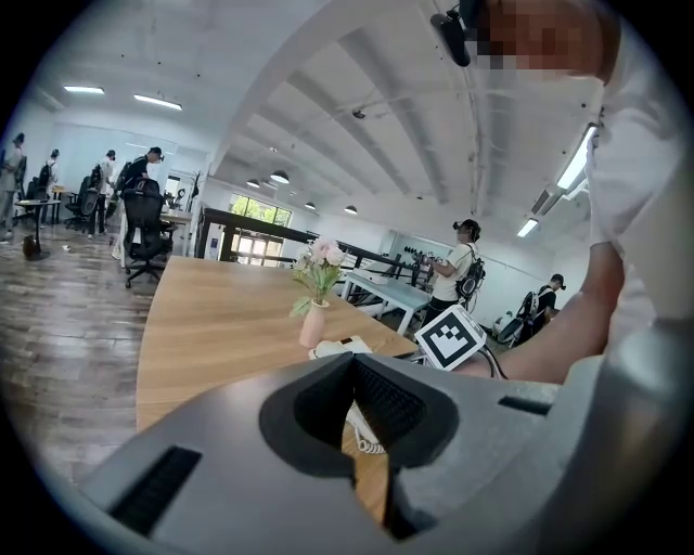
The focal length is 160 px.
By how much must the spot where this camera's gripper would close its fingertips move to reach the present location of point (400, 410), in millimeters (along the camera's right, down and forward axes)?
(18, 17, -42)

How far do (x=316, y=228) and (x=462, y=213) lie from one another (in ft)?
16.974

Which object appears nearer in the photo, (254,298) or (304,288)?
(254,298)

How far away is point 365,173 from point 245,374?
20.437 feet

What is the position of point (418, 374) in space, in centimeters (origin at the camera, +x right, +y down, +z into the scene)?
(3.5, 5.2, 7.3)

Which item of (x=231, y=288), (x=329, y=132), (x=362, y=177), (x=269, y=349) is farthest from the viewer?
(x=362, y=177)

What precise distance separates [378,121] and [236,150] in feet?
16.983

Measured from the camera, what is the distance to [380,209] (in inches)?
236.69

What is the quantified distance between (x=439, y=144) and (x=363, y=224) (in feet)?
12.086

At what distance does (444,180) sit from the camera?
3888mm

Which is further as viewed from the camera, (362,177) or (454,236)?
(362,177)

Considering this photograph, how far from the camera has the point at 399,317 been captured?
137.54 inches

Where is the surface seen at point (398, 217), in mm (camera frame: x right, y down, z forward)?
(1773, -2040, 5692)

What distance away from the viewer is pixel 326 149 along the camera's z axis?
13.797ft

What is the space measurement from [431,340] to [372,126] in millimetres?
4324

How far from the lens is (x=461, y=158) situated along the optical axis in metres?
2.725

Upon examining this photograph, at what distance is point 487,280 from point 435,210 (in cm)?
287.5

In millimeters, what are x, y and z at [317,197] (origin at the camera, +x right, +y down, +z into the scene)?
(-1278, -2934, 5986)

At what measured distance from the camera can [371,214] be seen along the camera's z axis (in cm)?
616.4

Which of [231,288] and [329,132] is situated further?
[329,132]

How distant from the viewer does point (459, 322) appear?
18.0 centimetres

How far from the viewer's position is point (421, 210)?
5.327m

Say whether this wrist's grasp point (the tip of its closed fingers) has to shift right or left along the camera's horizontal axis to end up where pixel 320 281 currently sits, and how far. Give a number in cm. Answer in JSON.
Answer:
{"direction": "left", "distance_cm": 8.5}

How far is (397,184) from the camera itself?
16.392 ft

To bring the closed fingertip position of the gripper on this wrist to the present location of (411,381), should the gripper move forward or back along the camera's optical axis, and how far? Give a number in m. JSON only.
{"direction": "back", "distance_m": 0.040}

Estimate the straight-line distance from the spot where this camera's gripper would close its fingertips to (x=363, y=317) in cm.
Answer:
66.2

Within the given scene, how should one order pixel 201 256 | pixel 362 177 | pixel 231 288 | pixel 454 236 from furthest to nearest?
pixel 362 177
pixel 454 236
pixel 201 256
pixel 231 288
